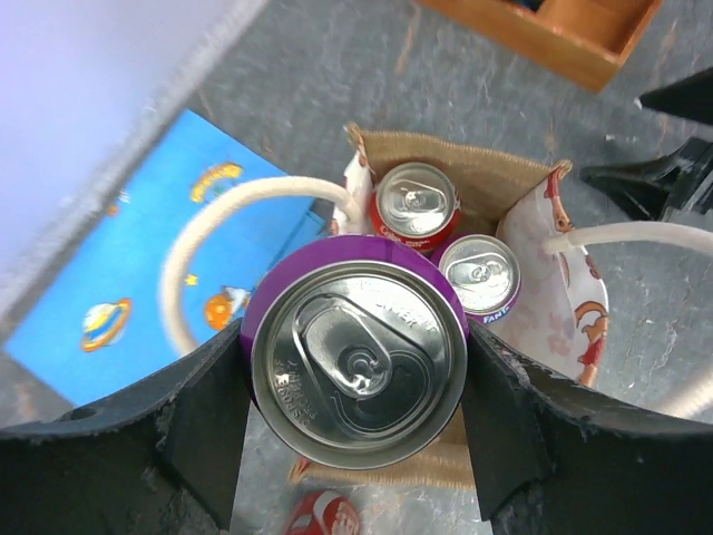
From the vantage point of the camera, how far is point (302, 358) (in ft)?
0.352

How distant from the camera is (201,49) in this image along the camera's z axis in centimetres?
44.1

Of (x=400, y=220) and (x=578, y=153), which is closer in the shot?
(x=400, y=220)

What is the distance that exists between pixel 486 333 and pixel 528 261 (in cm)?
22.1

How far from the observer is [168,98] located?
0.435 meters

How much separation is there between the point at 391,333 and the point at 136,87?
41.1cm

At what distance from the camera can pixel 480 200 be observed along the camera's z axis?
1.139 feet

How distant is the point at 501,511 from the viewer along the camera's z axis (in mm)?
94

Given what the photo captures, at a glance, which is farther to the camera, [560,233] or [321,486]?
[321,486]

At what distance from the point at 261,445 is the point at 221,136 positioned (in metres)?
0.297

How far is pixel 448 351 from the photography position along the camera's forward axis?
0.364ft

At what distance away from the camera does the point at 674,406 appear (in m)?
0.371

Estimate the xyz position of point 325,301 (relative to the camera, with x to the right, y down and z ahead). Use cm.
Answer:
(-0.9, 0.8, 10.6)

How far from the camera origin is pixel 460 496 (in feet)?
1.212

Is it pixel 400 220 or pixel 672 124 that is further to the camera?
pixel 672 124

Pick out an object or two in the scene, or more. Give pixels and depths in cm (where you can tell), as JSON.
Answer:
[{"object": "smaller-looking purple can", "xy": [481, 273], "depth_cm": 28.9}, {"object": "blue picture book", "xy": [167, 239]}, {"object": "red can", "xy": [414, 206], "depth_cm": 29.8}]

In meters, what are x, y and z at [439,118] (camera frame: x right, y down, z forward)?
(0.075, -0.147, 0.430)

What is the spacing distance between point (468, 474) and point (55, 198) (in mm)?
420
